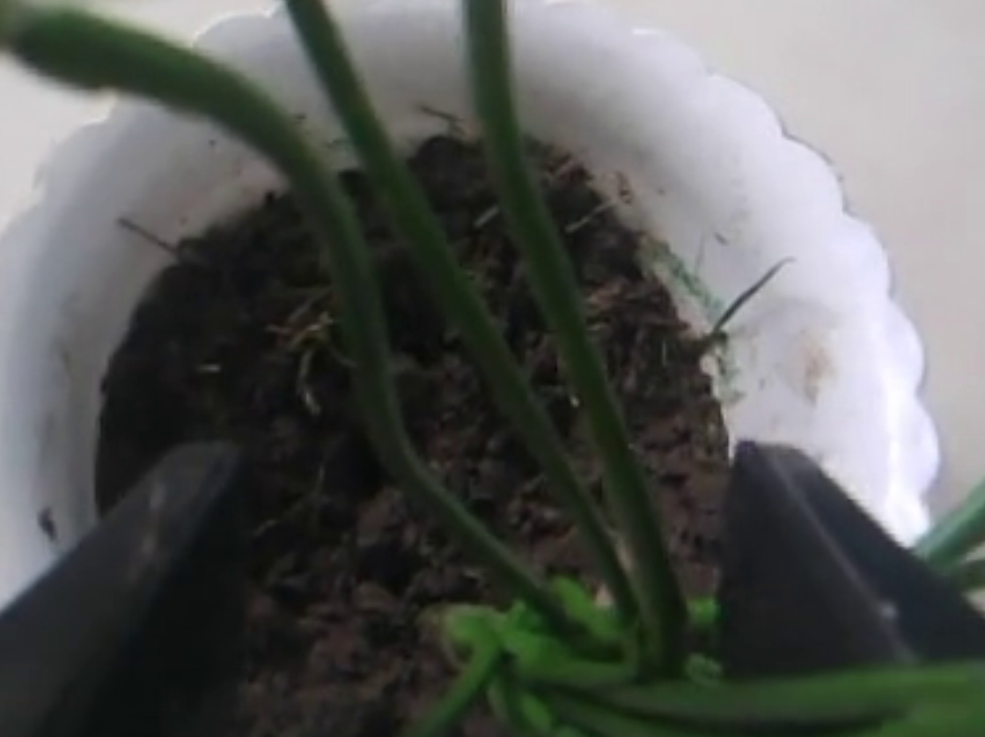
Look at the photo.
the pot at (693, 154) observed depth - 19.8 centimetres.
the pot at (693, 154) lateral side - Right.
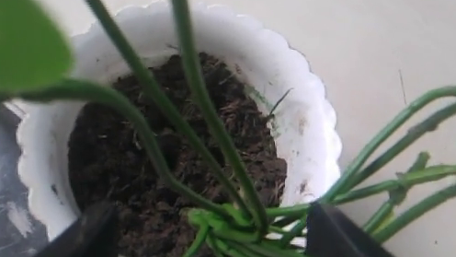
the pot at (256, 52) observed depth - 20.8 centimetres.
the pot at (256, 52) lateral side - Right.
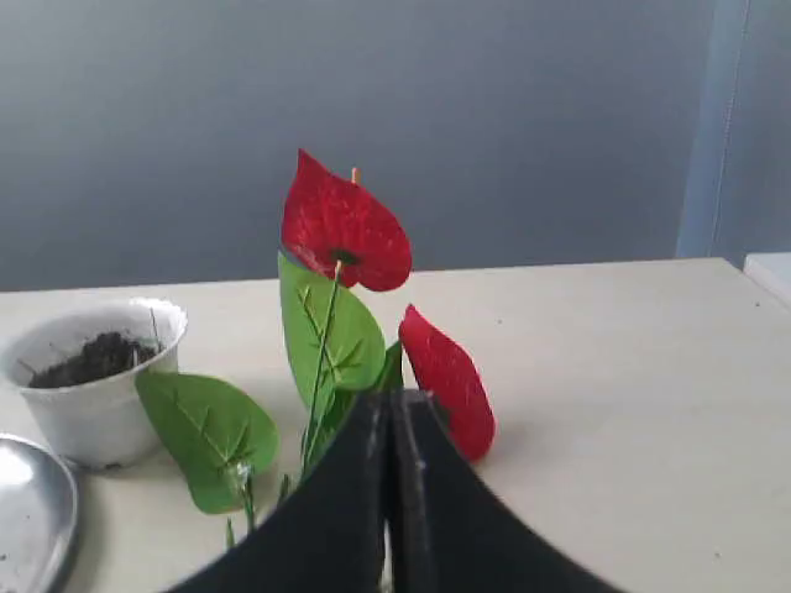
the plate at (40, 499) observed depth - 40.1 centimetres.
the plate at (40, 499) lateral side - Left.
